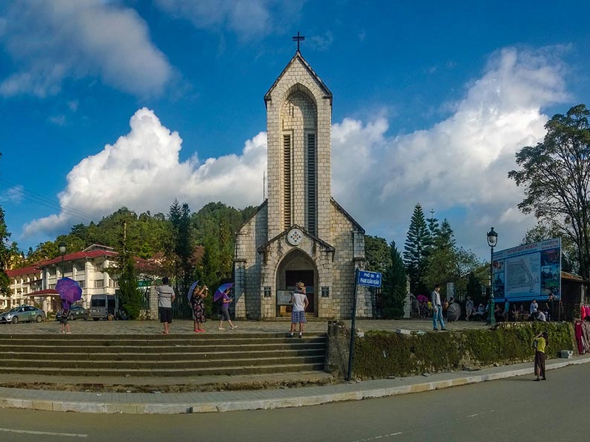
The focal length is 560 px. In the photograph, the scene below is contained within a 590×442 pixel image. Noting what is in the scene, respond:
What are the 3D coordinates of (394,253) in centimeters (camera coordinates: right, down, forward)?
(758, 243, 4220)

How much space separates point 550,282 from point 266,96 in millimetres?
18488

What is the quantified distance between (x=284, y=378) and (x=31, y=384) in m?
5.88

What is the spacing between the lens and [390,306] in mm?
35398

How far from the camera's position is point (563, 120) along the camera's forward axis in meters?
36.3

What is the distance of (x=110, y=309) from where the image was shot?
41906 millimetres

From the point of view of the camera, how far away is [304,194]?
106 ft

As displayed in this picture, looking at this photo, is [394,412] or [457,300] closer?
[394,412]

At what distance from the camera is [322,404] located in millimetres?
12035

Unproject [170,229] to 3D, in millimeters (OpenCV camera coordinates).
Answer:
(-10713, 730, 48103)

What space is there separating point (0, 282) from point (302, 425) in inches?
1429

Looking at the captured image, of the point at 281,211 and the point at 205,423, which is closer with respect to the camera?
the point at 205,423

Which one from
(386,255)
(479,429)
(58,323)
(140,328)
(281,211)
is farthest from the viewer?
(386,255)

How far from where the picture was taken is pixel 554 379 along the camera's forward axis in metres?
16.2

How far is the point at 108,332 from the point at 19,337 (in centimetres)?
262

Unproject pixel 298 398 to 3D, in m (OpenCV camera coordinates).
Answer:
(0.07, 3.77, 11.85)

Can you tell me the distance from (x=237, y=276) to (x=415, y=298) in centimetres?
1707

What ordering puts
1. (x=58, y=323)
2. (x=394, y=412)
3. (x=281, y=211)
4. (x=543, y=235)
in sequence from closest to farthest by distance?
(x=394, y=412) → (x=58, y=323) → (x=281, y=211) → (x=543, y=235)

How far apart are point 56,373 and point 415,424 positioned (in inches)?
372

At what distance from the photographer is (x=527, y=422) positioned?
31.1 ft

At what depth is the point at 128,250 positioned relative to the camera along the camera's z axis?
49787 mm

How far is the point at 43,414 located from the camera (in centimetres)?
1051

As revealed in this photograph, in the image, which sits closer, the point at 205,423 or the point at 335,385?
the point at 205,423
